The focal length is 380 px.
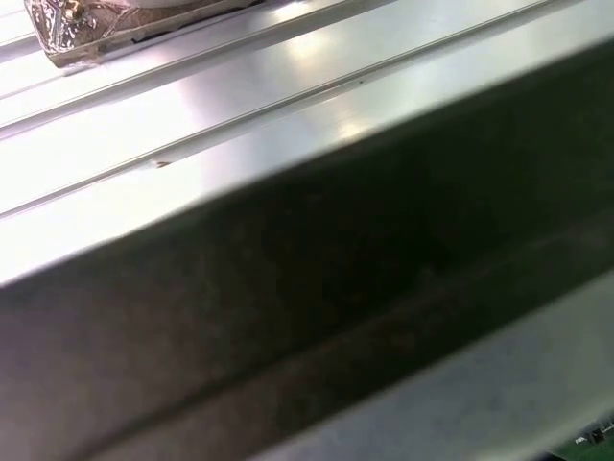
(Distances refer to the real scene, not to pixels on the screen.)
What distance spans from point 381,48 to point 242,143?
9.5 cm

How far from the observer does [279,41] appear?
0.681ft

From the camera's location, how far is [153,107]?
19.5cm

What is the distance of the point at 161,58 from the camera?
0.199 m

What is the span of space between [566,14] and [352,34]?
0.433 ft

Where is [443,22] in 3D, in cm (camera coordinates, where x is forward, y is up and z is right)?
(21.6, 12.2, 7.9)

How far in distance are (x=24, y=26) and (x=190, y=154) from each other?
0.353 feet

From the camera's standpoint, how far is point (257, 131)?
199 millimetres

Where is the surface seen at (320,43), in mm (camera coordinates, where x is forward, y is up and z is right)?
(208, 105, 8)

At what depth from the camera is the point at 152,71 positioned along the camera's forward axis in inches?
7.80

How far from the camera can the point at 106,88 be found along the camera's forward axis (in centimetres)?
19.5

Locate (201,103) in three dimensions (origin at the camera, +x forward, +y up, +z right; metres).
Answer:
(0.198, 0.069, -0.055)

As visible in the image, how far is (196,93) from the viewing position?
0.651 feet

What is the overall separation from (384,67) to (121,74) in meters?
0.141

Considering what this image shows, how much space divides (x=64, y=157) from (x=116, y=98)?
0.040m

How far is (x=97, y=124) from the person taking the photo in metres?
0.192

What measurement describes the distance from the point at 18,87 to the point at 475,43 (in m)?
0.248

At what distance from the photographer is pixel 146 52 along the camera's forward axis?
19.8 cm
